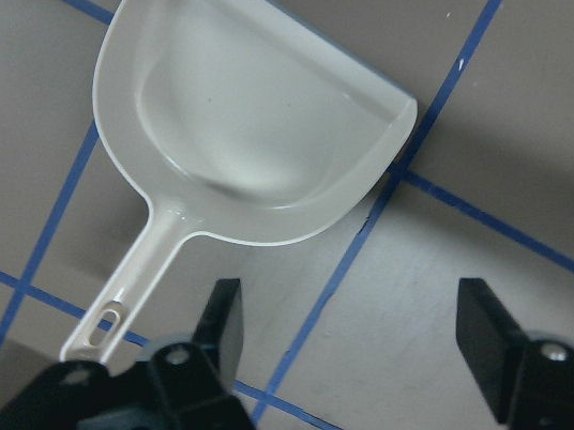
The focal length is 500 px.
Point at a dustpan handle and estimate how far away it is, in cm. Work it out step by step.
Pixel: (141, 269)
Endpoints: (110, 278), (145, 301)
Size in pixels = sqrt((145 - 110)^2 + (301 - 278)^2) = 42 px
Physical size ≈ 2.9 cm
Distance = focal length * physical size / size in pixels = 500 * 2.9 / 42 = 34.5 cm
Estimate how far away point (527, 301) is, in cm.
44.7
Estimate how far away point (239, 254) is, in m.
0.43
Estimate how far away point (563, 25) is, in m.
0.40
